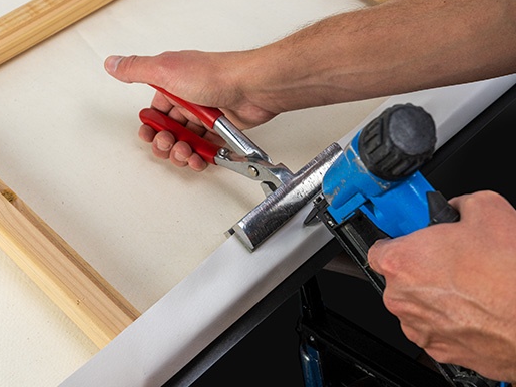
Estimate the distance from the camera to the canvas pliers. [cm]
=> Approx. 104.1 centimetres
